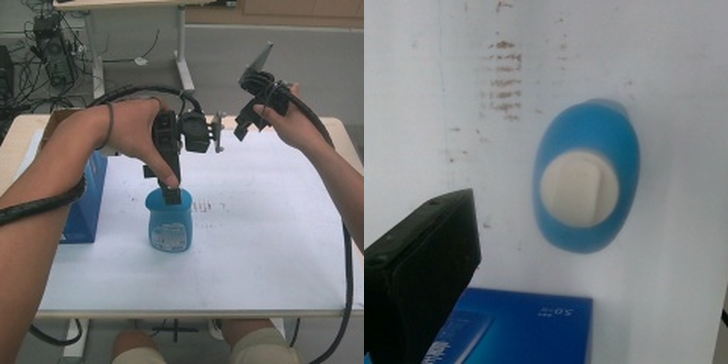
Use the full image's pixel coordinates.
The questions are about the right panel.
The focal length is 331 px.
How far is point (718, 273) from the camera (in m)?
0.34
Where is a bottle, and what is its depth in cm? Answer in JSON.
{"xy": [587, 137], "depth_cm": 14.8}
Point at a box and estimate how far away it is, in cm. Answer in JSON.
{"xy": [522, 325], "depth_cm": 30.2}
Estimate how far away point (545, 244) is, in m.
0.34
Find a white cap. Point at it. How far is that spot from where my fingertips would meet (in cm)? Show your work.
Where the fingertips would meet: at (618, 204), depth ≈ 11.4 cm
White cap: at (579, 188), depth ≈ 12.5 cm
Forward = object depth − fingertip depth = 12.5 − 11.4 = 1.1 cm
Right of the fingertips ≈ -1.3 cm
Down from the fingertips ≈ -0.5 cm
Total distance = √(forward² + right² + down²) = √(1.1² + (-1.3)² + (-0.5)²) = 1.8 cm
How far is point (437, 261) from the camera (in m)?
0.07
